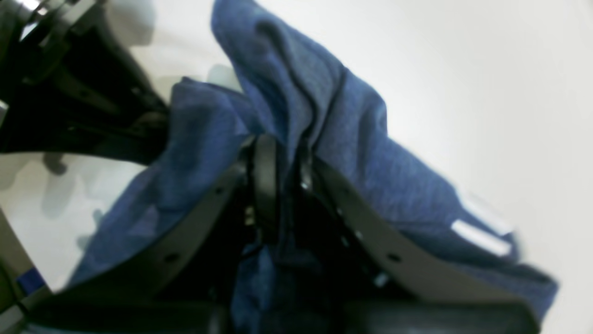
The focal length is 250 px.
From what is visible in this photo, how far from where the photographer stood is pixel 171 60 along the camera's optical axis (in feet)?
0.52

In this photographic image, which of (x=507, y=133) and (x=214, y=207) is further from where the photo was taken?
(x=507, y=133)

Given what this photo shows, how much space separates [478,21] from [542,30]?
4.3cm

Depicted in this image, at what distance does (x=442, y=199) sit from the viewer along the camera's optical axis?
141mm

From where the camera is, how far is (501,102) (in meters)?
0.16

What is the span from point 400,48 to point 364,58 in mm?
23

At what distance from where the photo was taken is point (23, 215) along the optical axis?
16.2cm

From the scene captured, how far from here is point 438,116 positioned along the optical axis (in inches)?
6.24

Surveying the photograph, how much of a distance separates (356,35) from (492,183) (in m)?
0.13

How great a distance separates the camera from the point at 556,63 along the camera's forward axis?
158mm

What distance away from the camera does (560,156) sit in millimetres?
165

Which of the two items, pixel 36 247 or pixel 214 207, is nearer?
pixel 214 207

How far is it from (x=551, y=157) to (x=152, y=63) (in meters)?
0.27

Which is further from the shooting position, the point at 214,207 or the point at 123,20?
the point at 123,20

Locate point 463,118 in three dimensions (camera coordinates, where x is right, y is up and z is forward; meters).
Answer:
(0.105, 0.031, 0.159)

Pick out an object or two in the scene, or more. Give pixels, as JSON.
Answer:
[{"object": "t-shirt", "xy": [352, 153]}]

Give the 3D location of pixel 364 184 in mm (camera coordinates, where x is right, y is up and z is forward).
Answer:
(36, -9, 138)

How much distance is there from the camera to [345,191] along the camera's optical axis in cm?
8.3
